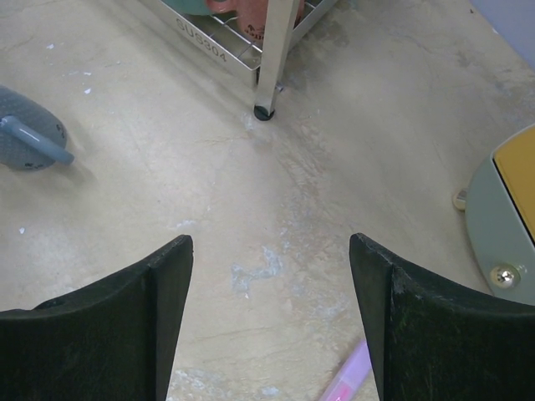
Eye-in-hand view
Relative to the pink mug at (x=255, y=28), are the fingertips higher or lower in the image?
Lower

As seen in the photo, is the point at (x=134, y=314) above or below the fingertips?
Below

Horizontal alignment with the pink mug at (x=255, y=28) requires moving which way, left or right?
Left

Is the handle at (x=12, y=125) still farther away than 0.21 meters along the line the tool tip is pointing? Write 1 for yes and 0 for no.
0

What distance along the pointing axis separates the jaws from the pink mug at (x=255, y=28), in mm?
256 millimeters

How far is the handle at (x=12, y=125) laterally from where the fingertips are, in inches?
Left 8.7 inches

